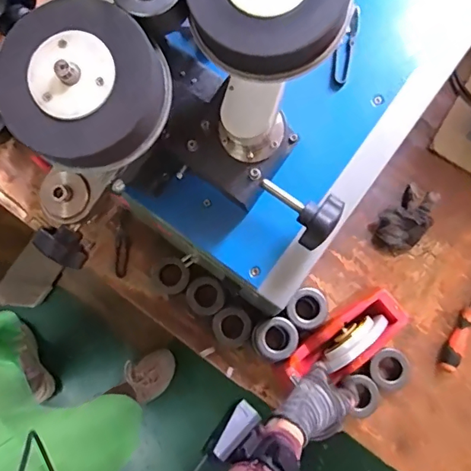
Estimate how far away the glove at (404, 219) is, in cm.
73.2
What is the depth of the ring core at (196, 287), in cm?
71.2
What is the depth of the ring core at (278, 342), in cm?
67.6
